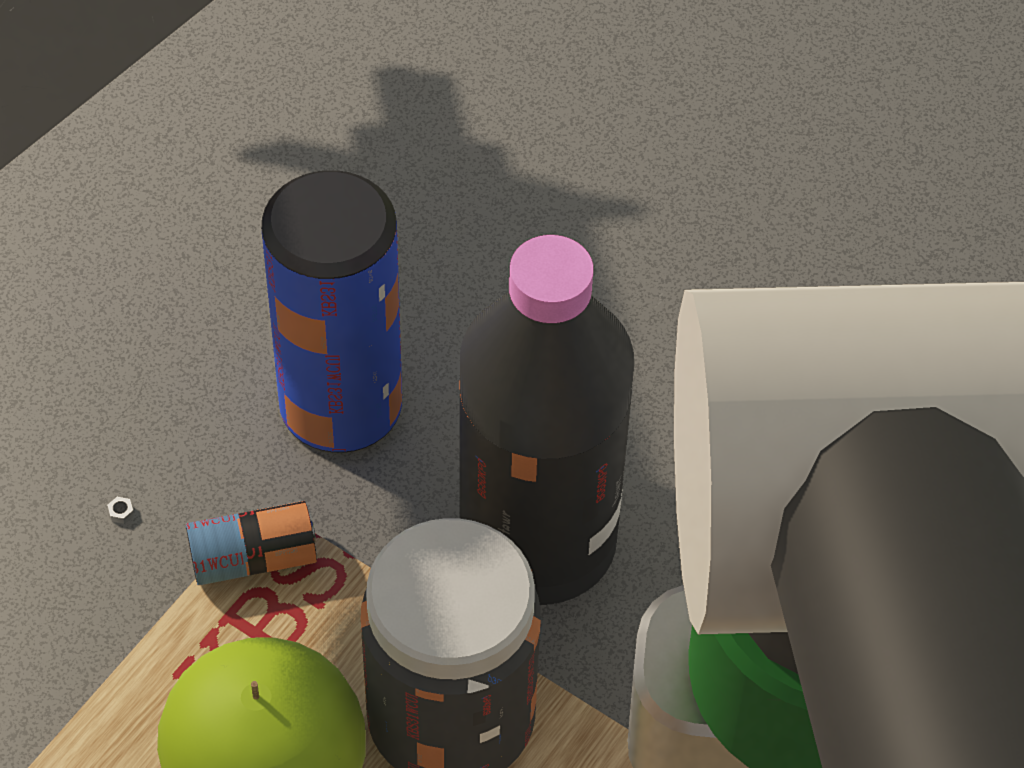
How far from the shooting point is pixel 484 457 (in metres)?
1.012

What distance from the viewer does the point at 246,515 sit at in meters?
1.079

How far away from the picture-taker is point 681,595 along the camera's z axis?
29.08 inches

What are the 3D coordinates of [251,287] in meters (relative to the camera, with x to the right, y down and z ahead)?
(-0.116, -0.043, 1.176)

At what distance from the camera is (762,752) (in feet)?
2.287

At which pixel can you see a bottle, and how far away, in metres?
[547,418], 0.976 metres

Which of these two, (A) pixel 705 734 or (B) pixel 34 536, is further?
(B) pixel 34 536

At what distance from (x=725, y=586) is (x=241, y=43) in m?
0.729

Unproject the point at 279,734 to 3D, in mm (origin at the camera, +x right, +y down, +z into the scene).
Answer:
(-86, 129, 973)

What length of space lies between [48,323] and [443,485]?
194 mm

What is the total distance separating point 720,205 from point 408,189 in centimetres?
14.3

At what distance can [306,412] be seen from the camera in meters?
1.103

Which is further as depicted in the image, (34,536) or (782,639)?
(34,536)

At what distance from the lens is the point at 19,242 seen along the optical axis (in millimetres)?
1188

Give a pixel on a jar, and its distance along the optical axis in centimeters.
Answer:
[450, 647], 95.6 centimeters

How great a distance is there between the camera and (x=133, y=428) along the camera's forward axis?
1.133 m

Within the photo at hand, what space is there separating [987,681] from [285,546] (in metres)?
0.608

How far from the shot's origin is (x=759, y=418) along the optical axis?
0.570 metres

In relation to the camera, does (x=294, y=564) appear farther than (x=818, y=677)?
Yes
